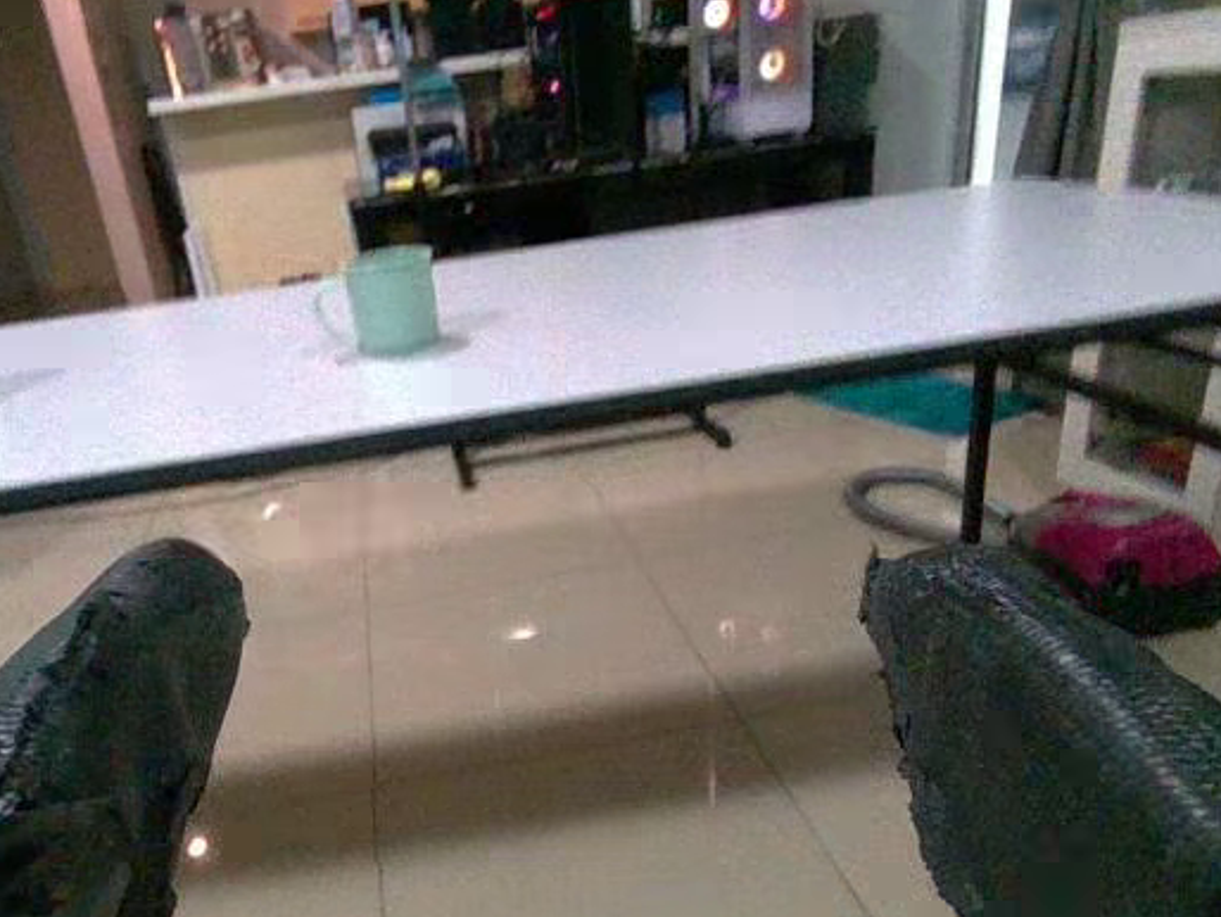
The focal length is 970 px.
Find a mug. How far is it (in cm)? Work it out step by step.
Pixel: (390, 293)
Edge pixels: (370, 252), (381, 356)
Span in the image = sqrt((381 - 370)^2 + (356 - 252)^2) = 105 px
Physical span: about 8.9 cm
Distance = focal length * physical span / span in the image = 970 * 8.9 / 105 = 82.2 cm
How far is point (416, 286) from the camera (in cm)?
82.8
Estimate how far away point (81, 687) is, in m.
0.071
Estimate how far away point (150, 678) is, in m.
0.078
